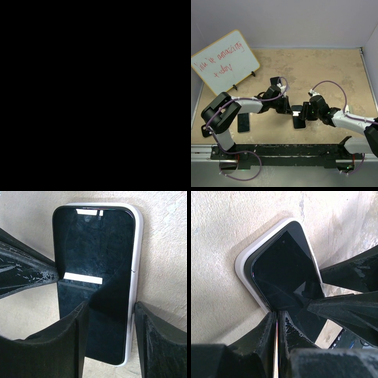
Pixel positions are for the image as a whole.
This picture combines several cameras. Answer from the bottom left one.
### How far off is the white phone case located at 136,253 from whoever took this picture? Answer in a sentence.
By my estimate, the white phone case located at 136,253 is 5.2 in from the camera.

### Length of the screen located at 93,245? Answer in a sentence.
The span of the screen located at 93,245 along its longest direction is 5.9 in.

